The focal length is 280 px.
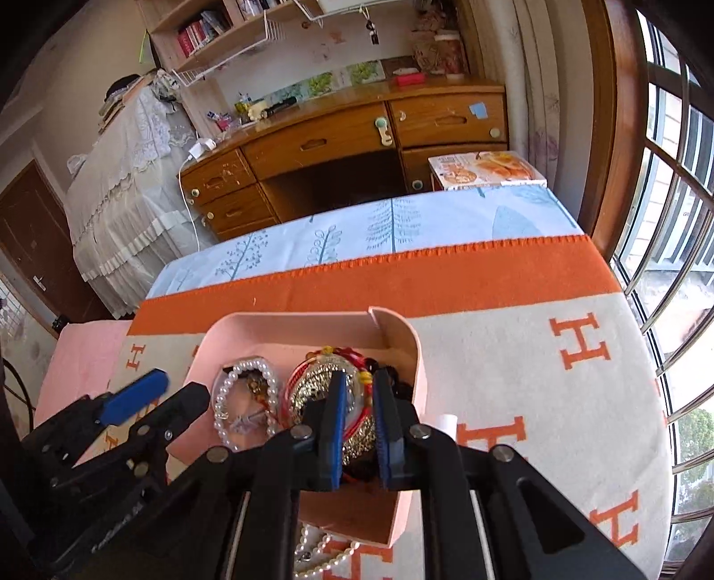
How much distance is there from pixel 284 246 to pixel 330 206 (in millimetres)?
951

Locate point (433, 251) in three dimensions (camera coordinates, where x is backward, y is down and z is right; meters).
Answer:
(-0.250, -0.053, 0.072)

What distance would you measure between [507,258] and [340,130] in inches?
26.92

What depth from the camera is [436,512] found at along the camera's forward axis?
0.154 feet

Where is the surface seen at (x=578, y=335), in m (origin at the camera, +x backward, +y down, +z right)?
(-0.157, 0.021, 0.167)

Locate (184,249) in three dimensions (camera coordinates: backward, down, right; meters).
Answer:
(-1.020, -0.260, -0.771)

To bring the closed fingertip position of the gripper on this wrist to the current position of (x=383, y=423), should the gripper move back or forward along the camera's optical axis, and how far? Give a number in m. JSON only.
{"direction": "back", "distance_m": 0.044}

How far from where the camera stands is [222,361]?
8.33 inches

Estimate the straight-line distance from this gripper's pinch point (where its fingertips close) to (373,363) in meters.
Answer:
0.06

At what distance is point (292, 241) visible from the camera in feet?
1.10

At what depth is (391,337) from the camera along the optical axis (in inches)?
7.18

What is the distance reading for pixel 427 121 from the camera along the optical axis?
61.4 centimetres

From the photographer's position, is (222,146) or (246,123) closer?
(222,146)

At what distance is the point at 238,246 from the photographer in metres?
0.37

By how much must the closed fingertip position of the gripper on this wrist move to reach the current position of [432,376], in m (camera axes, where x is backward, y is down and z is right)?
(-0.051, 0.011, 0.050)

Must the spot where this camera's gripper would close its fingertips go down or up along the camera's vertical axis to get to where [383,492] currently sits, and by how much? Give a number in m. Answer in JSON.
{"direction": "down", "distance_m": 0.075}

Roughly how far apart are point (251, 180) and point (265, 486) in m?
0.99

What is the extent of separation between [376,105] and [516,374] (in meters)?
0.75

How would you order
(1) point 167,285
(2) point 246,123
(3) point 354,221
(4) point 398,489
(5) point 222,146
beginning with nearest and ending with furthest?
(4) point 398,489
(3) point 354,221
(1) point 167,285
(5) point 222,146
(2) point 246,123

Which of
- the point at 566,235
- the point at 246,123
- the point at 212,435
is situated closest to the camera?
the point at 212,435

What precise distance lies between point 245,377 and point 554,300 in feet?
0.84

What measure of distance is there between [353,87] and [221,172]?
0.67 meters

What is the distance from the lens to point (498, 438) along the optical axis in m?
0.14

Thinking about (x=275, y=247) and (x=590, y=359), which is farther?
(x=275, y=247)

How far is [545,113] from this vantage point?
46.5 cm

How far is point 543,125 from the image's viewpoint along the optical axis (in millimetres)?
497
